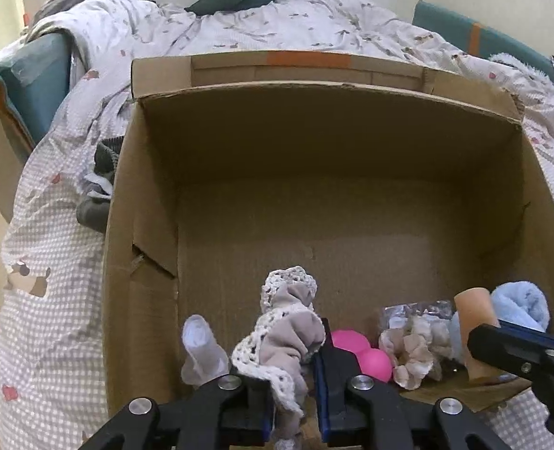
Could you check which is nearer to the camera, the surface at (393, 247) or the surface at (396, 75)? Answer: The surface at (393, 247).
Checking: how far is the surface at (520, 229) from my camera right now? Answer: 177 millimeters.
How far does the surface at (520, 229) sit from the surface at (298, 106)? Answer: 198 millimeters.
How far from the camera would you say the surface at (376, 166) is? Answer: 234 millimeters.
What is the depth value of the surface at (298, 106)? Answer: 168 millimeters.
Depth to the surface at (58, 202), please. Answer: 274 millimeters.
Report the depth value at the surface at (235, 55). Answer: 292 millimeters.
